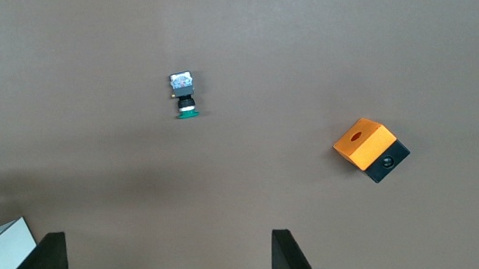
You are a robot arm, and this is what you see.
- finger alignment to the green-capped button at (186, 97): 5 millimetres right; 31 millimetres up
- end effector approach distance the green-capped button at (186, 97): 439 millimetres
